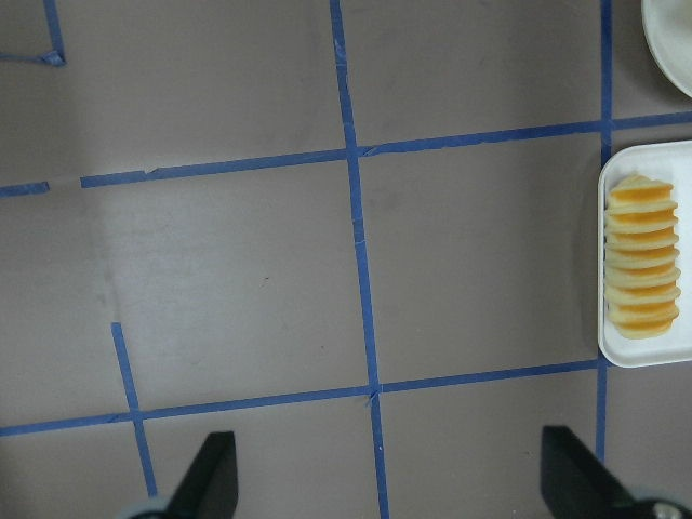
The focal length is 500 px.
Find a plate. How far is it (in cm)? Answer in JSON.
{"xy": [666, 162], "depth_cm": 47.4}
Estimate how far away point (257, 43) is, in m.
0.440
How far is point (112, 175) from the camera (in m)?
0.459
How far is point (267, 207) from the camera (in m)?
0.472
